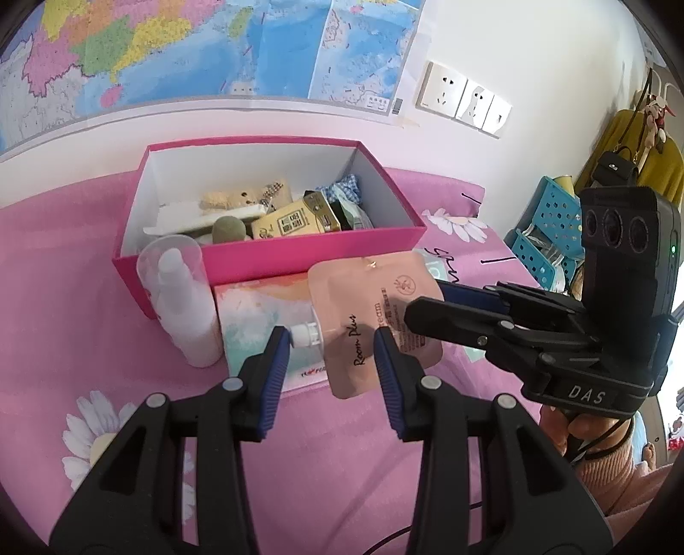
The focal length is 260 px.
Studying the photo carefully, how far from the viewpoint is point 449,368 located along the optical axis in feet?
0.818

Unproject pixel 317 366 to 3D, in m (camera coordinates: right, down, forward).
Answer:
(-0.010, 0.069, 0.178)

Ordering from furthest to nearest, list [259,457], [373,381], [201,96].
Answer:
[201,96], [259,457], [373,381]

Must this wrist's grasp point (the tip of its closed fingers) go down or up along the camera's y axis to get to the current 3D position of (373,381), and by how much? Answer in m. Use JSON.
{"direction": "down", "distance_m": 0.024}

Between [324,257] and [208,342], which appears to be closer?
[208,342]

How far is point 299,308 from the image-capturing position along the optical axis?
0.198m

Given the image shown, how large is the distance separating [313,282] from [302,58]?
0.303 metres

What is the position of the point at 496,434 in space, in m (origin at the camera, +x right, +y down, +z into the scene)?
(0.048, 0.048, 0.053)

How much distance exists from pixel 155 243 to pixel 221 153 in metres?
0.195

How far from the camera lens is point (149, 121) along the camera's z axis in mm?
243

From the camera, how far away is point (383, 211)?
0.314 metres

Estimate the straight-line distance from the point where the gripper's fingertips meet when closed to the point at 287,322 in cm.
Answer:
6.3

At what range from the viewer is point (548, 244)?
0.641 metres

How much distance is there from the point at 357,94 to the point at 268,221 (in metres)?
0.246

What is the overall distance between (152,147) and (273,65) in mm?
180

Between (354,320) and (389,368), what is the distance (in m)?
0.042

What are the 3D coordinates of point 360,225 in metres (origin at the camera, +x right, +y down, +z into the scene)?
(0.030, -0.045, 0.269)

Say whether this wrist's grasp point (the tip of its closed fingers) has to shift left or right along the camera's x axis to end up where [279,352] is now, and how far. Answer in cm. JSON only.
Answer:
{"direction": "left", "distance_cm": 2.1}

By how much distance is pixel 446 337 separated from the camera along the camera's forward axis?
0.111 m

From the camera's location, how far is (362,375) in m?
0.127

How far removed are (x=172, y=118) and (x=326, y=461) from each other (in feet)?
1.360

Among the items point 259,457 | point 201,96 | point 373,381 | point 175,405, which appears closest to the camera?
point 175,405

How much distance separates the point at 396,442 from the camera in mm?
188

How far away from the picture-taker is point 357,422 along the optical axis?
7.71 inches

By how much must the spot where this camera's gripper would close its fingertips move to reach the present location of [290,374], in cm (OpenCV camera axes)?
(-2.8, 3.8, 3.9)

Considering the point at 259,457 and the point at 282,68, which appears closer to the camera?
the point at 259,457

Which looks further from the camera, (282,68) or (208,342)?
(282,68)
